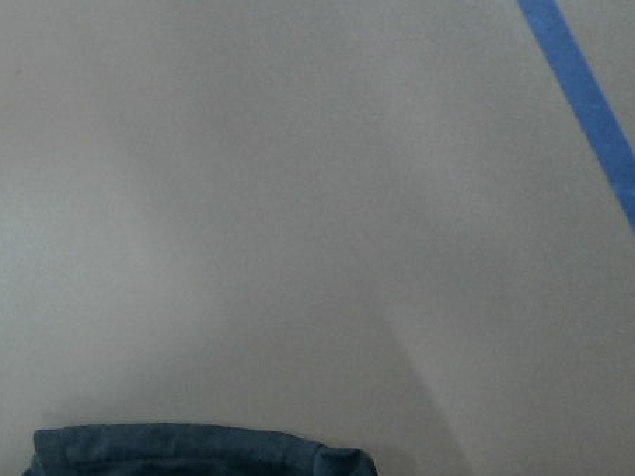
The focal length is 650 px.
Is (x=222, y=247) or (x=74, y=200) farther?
(x=74, y=200)

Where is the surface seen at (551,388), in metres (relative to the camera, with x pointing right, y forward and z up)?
(0.080, 0.228, -0.052)

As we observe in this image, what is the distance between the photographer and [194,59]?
0.907ft

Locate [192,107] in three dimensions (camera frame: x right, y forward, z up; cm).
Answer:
(-5.4, 27.8, 5.6)

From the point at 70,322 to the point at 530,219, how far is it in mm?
215

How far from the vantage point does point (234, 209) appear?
27.2 centimetres

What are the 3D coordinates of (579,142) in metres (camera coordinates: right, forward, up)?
(0.086, 0.222, 0.032)

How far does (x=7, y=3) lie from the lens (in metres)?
0.315

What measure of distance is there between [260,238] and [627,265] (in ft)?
0.440

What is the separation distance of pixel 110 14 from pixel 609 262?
23.1 centimetres

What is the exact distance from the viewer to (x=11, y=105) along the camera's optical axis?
31.7cm

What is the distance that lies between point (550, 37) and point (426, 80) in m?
0.042

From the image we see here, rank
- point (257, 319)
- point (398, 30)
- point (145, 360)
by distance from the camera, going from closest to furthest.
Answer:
1. point (398, 30)
2. point (257, 319)
3. point (145, 360)

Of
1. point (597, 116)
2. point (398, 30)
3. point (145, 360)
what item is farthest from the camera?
point (145, 360)

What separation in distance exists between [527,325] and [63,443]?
0.217 m

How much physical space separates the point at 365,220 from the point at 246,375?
3.31 inches

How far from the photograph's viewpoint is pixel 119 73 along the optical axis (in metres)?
0.291

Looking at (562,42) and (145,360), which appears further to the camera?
(145,360)

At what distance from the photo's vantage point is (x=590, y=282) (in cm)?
22.2

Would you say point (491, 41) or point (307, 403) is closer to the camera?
point (491, 41)

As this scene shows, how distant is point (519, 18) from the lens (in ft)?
0.746

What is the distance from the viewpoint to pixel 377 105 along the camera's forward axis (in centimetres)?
24.7

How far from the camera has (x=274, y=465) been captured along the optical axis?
26.2 cm
